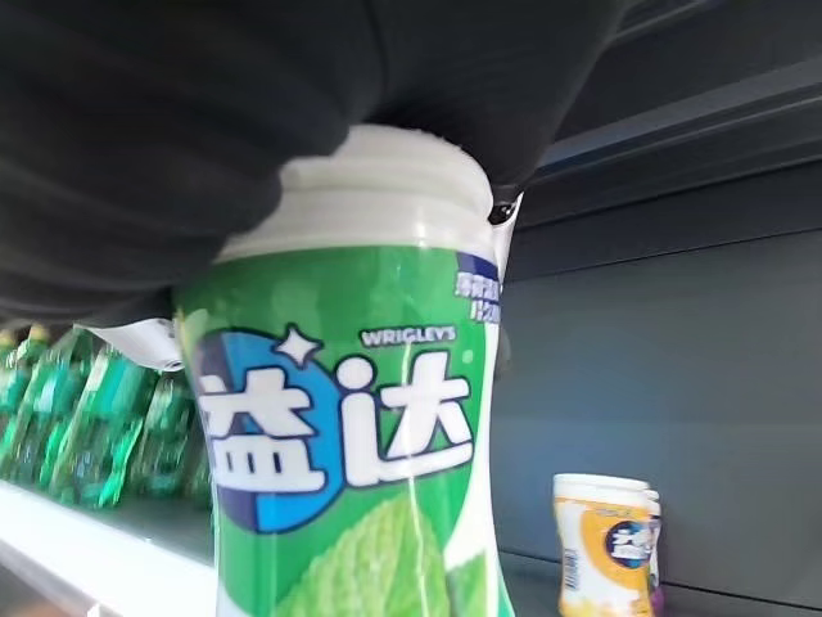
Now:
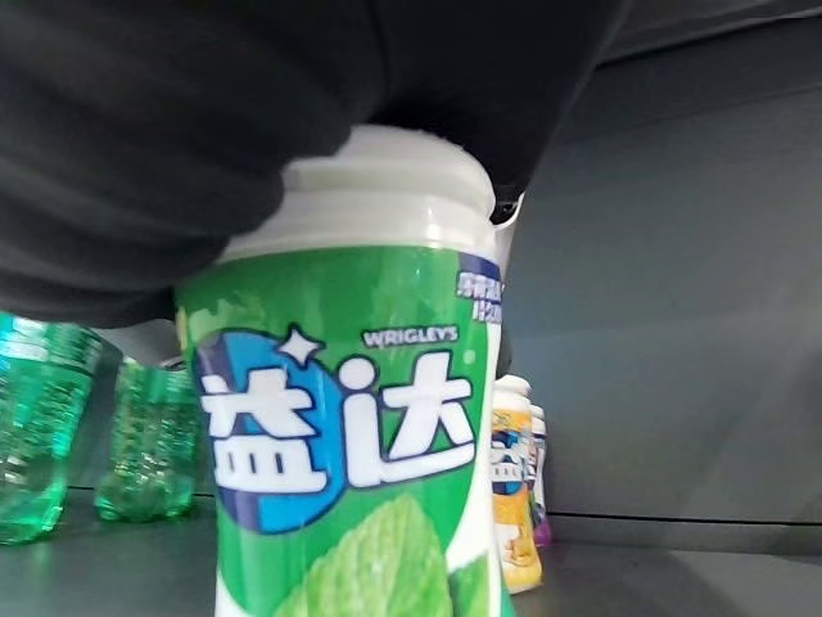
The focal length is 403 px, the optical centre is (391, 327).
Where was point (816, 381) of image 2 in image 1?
out of view
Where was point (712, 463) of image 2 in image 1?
[819, 556]
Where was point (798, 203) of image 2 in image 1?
out of view
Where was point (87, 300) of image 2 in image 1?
on the gripper
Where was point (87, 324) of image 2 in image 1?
on the gripper
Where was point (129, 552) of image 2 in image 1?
hidden
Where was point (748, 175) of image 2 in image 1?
out of view
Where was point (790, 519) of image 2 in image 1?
out of view
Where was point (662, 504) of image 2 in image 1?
[769, 588]
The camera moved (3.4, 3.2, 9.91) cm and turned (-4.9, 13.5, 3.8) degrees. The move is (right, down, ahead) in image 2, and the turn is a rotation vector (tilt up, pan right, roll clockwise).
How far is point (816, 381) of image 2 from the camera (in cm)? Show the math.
In image 1: out of view, so can't triangulate
Estimated depth: about 26.2 cm
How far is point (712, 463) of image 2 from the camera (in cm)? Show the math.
In image 1: (819, 556)
Lens distortion: too large to triangulate
Estimated depth: about 27.5 cm
